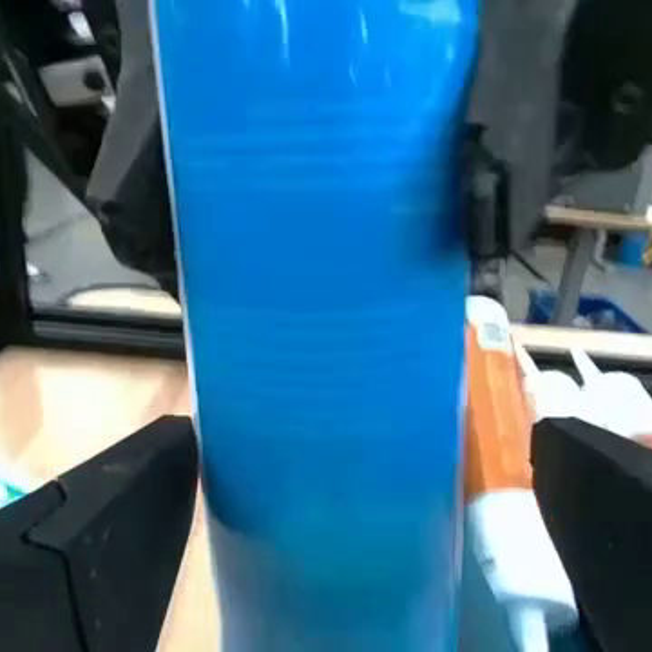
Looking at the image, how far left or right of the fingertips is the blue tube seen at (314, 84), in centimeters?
left 1.0 cm
